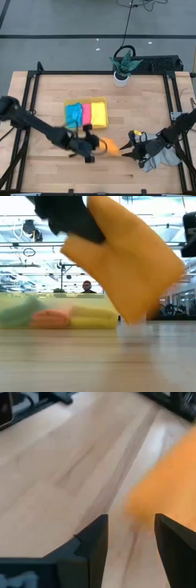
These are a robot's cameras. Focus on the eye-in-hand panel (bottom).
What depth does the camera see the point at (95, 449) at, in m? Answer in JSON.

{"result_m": 0.294}

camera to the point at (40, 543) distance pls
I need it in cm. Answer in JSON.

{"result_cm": 17.9}

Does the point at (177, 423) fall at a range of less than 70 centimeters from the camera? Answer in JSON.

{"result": true}

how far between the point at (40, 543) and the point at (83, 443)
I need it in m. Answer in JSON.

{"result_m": 0.176}

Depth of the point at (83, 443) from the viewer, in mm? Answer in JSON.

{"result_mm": 294}

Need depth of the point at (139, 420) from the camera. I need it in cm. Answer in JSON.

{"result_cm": 41.1}

